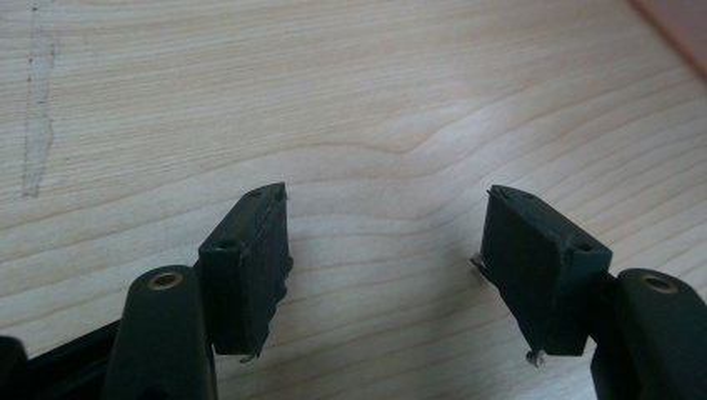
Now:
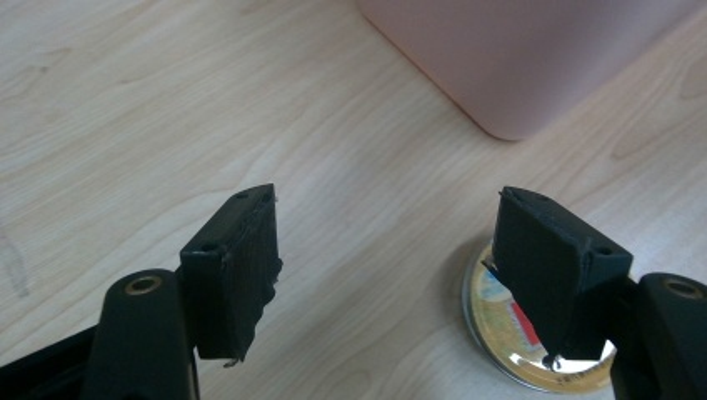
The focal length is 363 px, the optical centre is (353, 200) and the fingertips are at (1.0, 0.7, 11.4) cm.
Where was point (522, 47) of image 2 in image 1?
out of view
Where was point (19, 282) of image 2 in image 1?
[32, 173]
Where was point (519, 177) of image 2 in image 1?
out of view
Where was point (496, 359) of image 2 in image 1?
out of view
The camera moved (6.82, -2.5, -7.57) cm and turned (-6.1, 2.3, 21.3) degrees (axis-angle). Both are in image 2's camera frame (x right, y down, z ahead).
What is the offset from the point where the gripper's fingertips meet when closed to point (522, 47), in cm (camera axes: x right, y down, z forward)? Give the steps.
In image 1: out of view, so can't triangulate
Depth ≈ 14.1 cm
Right of the camera = (x - centre x) * depth / focal length = (522 - 353) * 14.1 / 363 = 6.6 cm
Down from the camera = (y - centre y) * depth / focal length = (47 - 200) * 14.1 / 363 = -5.9 cm
From the fingertips = (right, down, depth) - fingertips = (6.6, -5.9, 14.1) - (1.0, 0.7, 11.4) = (5.6, -6.6, 2.7) cm
Is that point where the fingertips would close? no
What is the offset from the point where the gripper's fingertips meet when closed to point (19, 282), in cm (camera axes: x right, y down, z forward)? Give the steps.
In image 1: (32, 173)
Lens distortion: small
Without the rotation = (32, 173) rotated by (6.1, -2.3, -21.3) degrees = (12, 259)
Disparity in y = 259 - 282 = -23 px
Pixels from centre = 259 - 200 = 59 px
Depth = (focal length * move down - pixels from centre * move ahead) / disparity = (363 * (-2.5) - 59 * (-7.57)) / (-23) = (-907.5 - (-446.63)) / (-23) = -460.87 / (-23) = 20.0 cm
Right of the camera ≈ -18.6 cm
Down from the camera ≈ 4.6 cm
From the fingertips = (right, down, depth) - fingertips = (-18.6, 4.6, 20.0) - (1.0, 0.7, 11.4) = (-19.6, 3.9, 8.6) cm
Is that point where the fingertips would close? no
